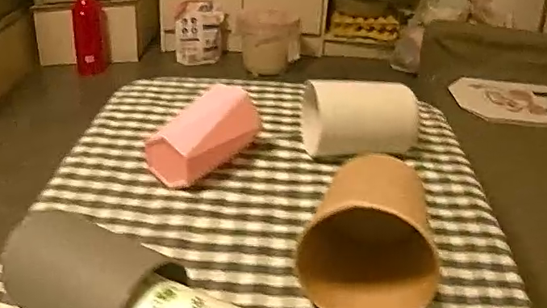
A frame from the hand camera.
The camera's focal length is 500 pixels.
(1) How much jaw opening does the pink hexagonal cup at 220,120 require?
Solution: about 56mm
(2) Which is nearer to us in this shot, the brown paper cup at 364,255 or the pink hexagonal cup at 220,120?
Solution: the brown paper cup
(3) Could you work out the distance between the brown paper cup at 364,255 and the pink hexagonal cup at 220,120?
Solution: about 166mm
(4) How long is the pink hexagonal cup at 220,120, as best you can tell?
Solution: about 107mm
